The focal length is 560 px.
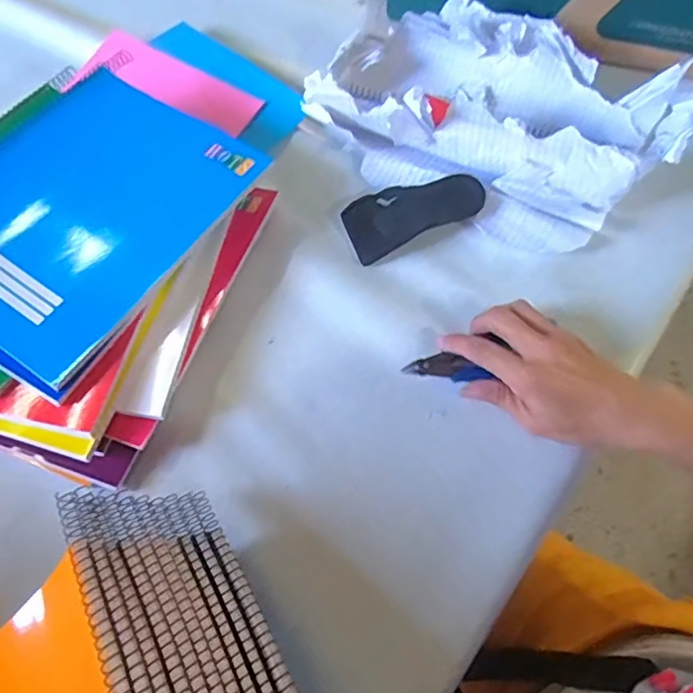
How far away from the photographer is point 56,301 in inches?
16.52

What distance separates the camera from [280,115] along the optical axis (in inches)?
21.91

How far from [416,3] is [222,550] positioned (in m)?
0.558

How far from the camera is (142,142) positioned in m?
0.486

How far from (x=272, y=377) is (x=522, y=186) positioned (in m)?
0.265

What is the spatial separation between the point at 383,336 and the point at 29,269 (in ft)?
0.906

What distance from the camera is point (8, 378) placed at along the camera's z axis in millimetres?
407

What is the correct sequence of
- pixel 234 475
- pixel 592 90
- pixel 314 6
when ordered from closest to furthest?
1. pixel 234 475
2. pixel 592 90
3. pixel 314 6

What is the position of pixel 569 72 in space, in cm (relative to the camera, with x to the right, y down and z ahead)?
(20.3, -24.9, 52.3)

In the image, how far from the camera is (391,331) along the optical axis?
44.9 centimetres

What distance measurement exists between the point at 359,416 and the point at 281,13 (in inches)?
20.23

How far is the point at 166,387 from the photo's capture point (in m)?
0.419

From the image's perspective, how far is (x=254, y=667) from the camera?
304 mm

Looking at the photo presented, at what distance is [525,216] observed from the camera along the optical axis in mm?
478

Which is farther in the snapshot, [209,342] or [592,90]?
[592,90]

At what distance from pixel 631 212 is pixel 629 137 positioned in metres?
0.074

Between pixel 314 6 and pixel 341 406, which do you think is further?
pixel 314 6

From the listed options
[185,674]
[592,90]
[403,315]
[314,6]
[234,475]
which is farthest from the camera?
[314,6]

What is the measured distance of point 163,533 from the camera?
1.157 ft

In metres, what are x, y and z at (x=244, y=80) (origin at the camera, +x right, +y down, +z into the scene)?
(-0.102, -0.264, 0.568)

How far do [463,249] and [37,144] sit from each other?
1.240 ft

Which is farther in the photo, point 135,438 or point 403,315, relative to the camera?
point 403,315

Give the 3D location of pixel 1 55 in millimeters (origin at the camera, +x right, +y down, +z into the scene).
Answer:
(-386, -324, 635)
